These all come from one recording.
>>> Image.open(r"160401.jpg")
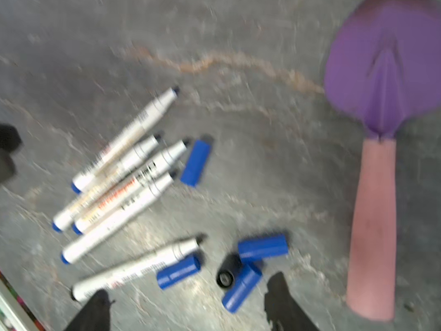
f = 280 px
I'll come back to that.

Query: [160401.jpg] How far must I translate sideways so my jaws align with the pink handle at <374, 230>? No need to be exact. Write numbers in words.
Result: Right eleven centimetres
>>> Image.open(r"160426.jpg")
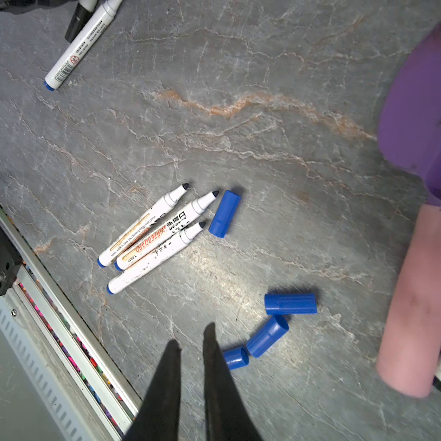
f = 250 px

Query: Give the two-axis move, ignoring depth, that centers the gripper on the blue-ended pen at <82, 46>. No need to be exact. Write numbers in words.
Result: Left eleven centimetres, up twelve centimetres
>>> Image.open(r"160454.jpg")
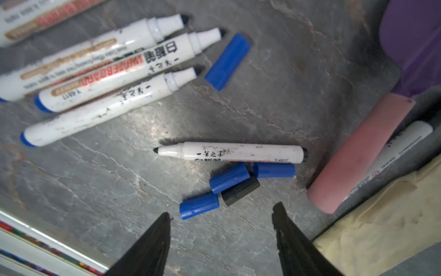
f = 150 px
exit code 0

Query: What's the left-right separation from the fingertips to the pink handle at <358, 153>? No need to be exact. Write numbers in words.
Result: Right eleven centimetres
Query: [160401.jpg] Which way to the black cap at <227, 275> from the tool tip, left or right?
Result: Right
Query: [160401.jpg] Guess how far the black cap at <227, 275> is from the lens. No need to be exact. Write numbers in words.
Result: Twenty centimetres
